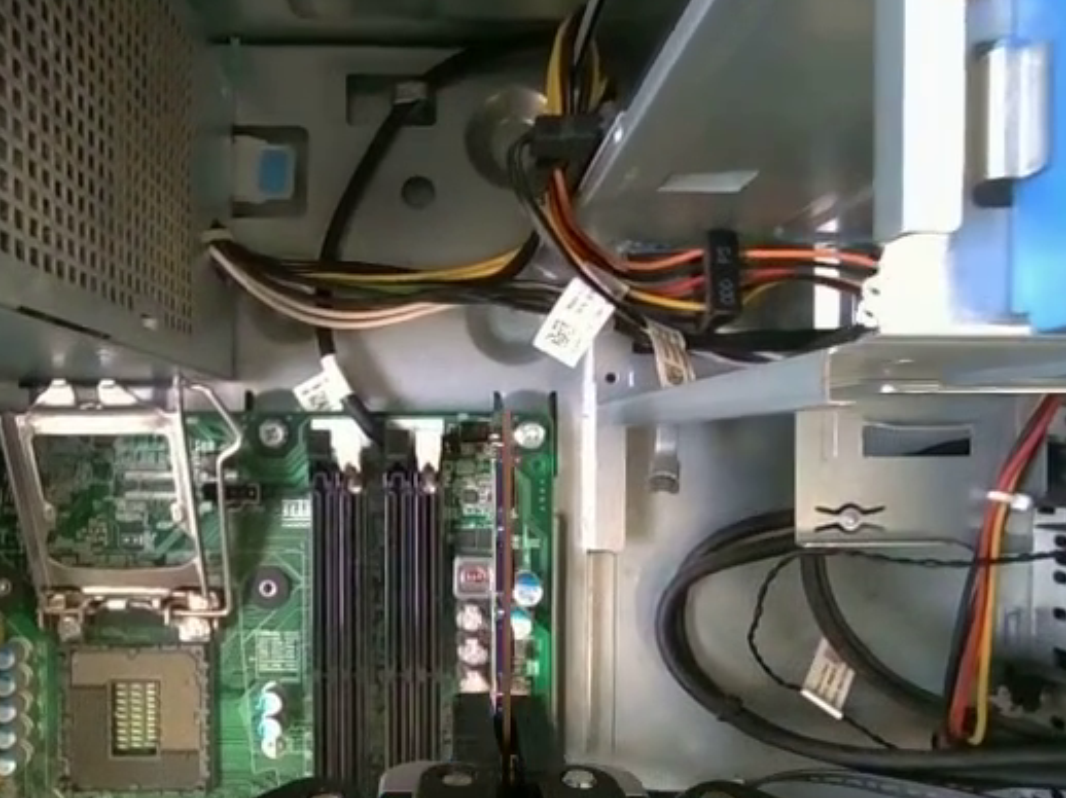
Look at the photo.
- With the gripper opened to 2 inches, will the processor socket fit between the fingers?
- yes
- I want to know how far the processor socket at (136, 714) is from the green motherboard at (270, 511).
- The distance is about 2.7 inches.
